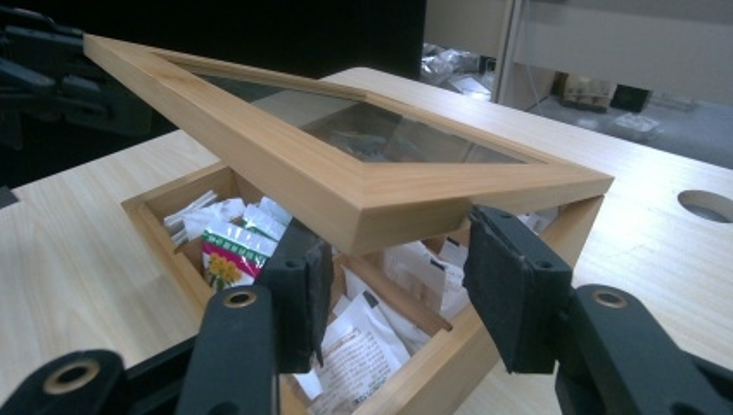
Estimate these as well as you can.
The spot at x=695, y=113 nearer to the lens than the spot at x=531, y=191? nope
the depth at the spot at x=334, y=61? roughly 45.3 inches
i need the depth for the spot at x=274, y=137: roughly 4.3 inches
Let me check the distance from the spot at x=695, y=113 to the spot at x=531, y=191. roughly 93.7 inches
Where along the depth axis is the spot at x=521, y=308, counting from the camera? roughly 2.8 inches
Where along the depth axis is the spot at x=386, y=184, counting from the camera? roughly 3.7 inches
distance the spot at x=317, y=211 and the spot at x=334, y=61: roughly 45.7 inches
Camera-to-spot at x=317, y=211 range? roughly 3.3 inches
